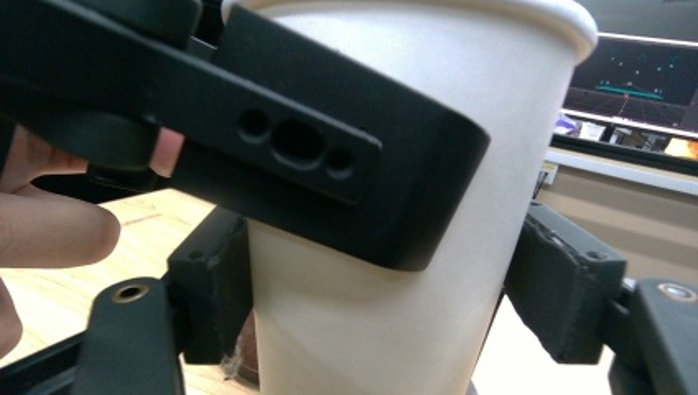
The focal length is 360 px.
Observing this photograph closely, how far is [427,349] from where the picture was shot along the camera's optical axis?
71 millimetres

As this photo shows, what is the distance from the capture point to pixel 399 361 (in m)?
0.071

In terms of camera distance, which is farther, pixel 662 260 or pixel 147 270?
pixel 662 260

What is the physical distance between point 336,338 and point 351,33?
5.5 centimetres

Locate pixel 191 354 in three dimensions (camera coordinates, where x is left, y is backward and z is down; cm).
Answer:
(3.2, -7.2, 3.2)

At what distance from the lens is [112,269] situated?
0.346 meters

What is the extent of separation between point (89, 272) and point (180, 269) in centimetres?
34.8

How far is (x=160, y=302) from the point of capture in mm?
61

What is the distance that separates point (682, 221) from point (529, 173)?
157.4cm

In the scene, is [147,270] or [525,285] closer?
[525,285]

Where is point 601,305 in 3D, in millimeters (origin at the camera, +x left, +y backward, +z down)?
(-47, -66, 20)

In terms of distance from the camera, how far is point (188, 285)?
67 mm

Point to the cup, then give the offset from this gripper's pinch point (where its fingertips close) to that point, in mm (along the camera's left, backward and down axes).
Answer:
(392,275), offset (1, 48, 8)

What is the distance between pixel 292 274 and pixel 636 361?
0.204 ft

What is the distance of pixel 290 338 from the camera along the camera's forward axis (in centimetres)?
7.6

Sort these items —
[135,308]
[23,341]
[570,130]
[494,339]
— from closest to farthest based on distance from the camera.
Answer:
[135,308], [23,341], [494,339], [570,130]

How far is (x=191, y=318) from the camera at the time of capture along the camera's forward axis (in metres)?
0.069

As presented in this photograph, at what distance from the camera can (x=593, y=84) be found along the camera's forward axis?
1.554m
